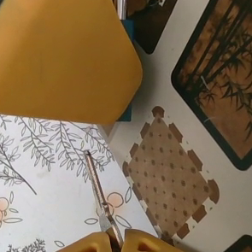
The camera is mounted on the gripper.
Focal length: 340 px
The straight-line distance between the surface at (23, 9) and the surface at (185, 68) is 37 millimeters.
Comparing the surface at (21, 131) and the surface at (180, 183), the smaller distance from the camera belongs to the surface at (180, 183).
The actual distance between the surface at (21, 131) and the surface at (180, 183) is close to 155 millimeters.
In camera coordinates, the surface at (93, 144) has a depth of 202 millimeters.
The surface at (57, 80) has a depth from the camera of 62 millimeters.
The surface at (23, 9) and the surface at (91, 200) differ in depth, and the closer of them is the surface at (23, 9).
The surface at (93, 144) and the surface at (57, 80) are 142 millimeters apart.
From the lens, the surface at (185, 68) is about 74 millimeters away.
